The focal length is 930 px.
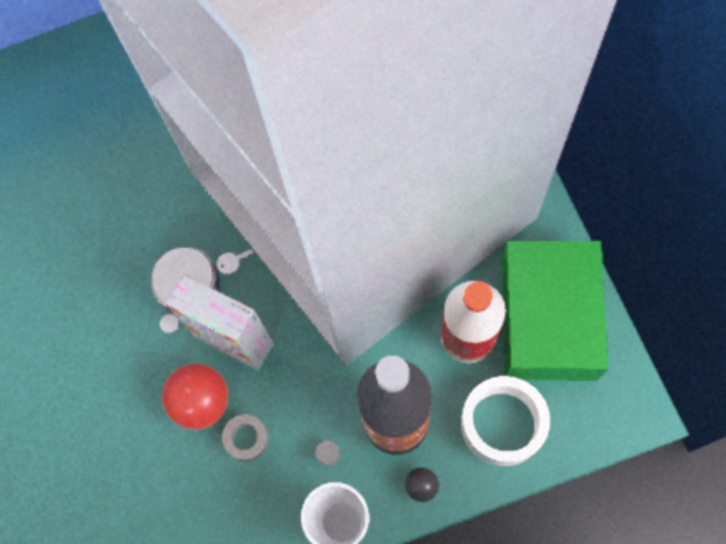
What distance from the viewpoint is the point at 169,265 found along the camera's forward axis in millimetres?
1166

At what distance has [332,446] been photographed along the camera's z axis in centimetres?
109.5

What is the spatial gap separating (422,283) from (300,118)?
21.43 inches

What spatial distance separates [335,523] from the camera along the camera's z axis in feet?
3.579

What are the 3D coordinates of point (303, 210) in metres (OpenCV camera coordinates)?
(-0.042, -0.044, 0.663)

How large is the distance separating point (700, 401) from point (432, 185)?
971 millimetres

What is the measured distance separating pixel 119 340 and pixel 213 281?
147mm

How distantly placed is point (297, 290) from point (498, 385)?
0.274 meters

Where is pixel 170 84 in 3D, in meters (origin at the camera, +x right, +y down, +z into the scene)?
(-0.208, -0.204, 1.000)

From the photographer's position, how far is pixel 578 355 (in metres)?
1.074

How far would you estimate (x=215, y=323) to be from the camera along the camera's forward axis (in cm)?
101.0

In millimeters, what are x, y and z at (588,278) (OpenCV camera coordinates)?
(260, 8, 1102)

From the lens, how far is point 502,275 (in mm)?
1177

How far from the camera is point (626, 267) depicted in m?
1.690

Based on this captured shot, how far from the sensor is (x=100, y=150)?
126.0 centimetres

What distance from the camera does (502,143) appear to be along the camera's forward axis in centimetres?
85.1

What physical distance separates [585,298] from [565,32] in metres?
0.433
